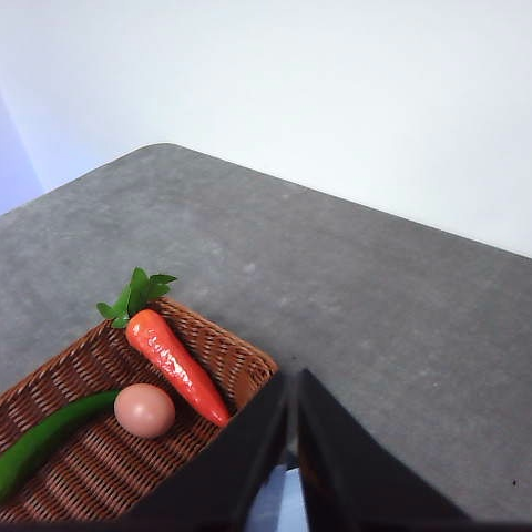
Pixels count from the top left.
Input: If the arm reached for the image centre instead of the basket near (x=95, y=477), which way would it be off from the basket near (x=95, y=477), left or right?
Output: right
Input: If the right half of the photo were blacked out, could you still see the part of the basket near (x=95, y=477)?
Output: yes
